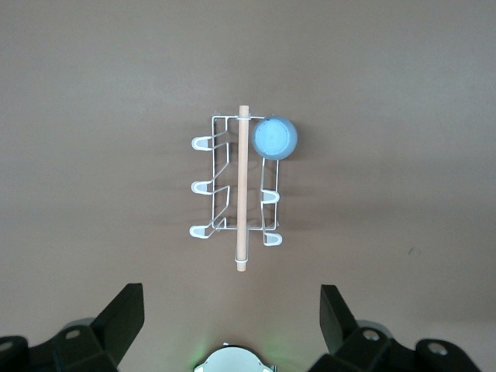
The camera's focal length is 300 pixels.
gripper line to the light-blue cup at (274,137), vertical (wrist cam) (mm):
113 up
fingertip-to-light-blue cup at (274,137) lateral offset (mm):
45 right
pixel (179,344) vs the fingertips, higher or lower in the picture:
lower
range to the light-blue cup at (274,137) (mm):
441
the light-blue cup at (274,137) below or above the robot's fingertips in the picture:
above
